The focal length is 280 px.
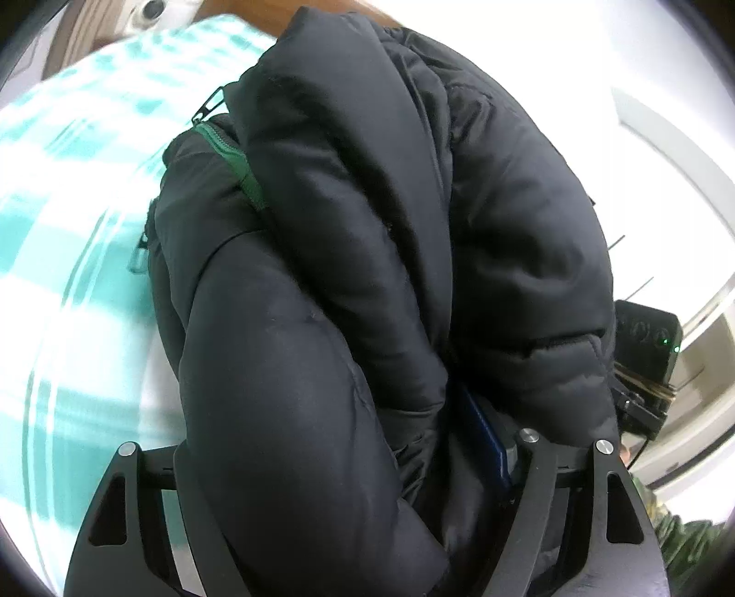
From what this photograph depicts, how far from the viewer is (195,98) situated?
1.283ft

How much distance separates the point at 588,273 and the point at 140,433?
268 millimetres

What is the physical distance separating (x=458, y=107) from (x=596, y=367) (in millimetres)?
123

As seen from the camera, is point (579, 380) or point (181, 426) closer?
point (579, 380)

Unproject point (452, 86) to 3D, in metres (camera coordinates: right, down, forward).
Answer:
(0.040, -0.101, 0.098)

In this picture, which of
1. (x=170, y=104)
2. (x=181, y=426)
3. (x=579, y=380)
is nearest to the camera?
(x=579, y=380)

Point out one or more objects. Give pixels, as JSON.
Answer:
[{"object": "green zipper", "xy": [232, 160]}, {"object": "thick black puffer jacket", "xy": [368, 230]}]

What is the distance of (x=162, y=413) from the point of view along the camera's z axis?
15.4 cm

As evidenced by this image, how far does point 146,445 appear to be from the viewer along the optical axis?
13.3cm

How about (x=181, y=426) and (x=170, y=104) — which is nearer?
(x=181, y=426)

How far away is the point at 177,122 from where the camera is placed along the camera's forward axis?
1.057 feet

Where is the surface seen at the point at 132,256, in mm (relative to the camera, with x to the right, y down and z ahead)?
(-214, -43, 194)

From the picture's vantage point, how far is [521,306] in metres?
0.10

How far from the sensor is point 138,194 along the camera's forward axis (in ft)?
0.73

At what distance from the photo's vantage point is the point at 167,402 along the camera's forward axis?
0.16 meters

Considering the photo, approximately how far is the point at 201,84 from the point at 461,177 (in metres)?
0.72

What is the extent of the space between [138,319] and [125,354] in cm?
3.3

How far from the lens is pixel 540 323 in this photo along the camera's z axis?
0.10 meters
